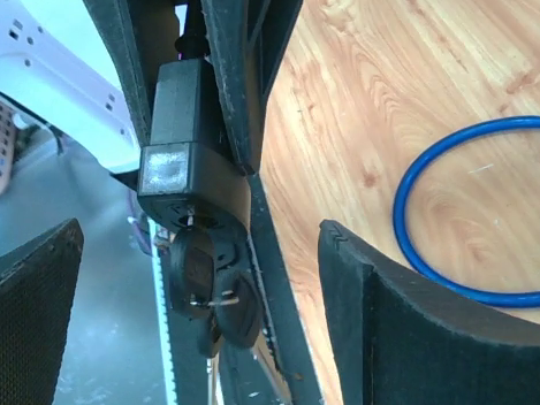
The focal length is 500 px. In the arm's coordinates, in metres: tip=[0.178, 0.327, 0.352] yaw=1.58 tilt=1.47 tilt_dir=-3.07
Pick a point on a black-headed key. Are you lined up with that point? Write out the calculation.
Black-headed key: at (237, 314)
Spot straight below the gripper: (201, 232)
Gap right in the picture ≈ -0.004 m
Gap up in the picture ≈ -0.017 m
Picture right, in the arm's axes = (cos(yaw), sin(yaw)) = (cos(1.58), sin(1.58)) = (-0.009, 1.000)
Picture up, in the arm's axes = (-sin(yaw), cos(yaw)) = (-1.000, -0.009)
Move = gap right × picture right + gap up × picture up = -0.004 × (-0.009, 1.000) + (-0.017) × (-1.000, -0.009) = (0.017, -0.004) m
New position = tip + move = (0.178, 0.327) + (0.017, -0.004) = (0.195, 0.323) m
Length of the move = √(0.017² + (-0.004)²) = 0.017 m
Lined up (within 0.02 m)? 0.017 < 0.02, so yes
